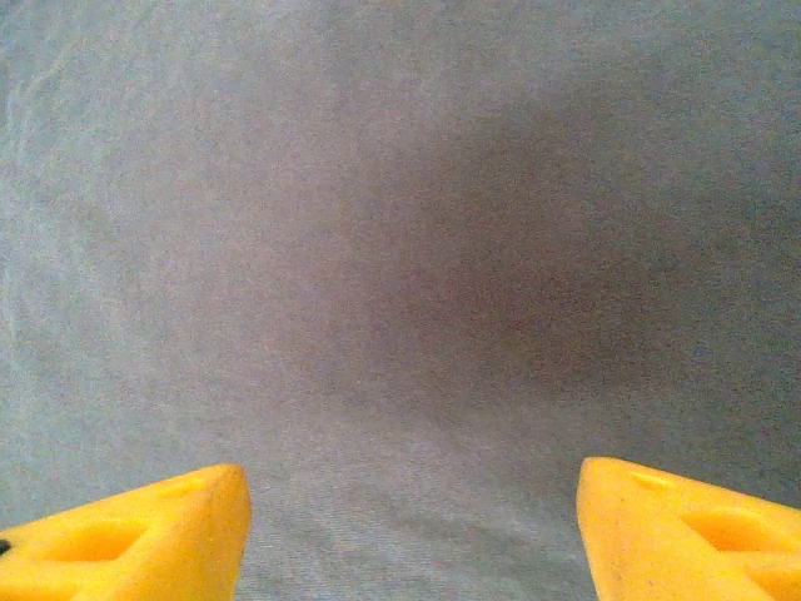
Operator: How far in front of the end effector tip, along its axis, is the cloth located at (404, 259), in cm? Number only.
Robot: 8.0
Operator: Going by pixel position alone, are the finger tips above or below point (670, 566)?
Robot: above
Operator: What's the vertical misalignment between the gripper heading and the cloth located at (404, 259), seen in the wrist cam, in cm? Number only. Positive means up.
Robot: 1.5
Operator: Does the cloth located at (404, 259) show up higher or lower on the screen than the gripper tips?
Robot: higher
